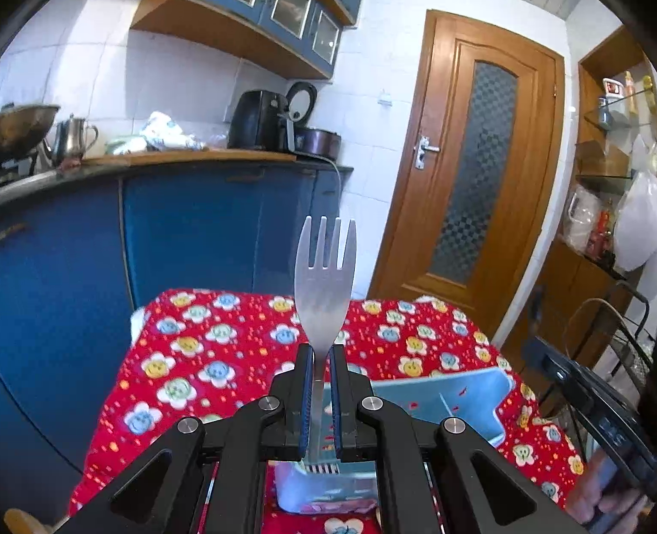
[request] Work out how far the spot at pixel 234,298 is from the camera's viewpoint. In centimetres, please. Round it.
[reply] 40 cm, roughly.
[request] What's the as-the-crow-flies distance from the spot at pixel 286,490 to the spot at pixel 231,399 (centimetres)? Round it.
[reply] Just about 13 cm.
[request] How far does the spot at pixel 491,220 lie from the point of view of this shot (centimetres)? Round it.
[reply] That's 121 cm.
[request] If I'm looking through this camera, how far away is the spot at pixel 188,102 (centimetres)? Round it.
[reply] I'd say 84 cm.
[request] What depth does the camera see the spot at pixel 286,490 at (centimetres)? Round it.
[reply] Roughly 12 cm from the viewpoint.
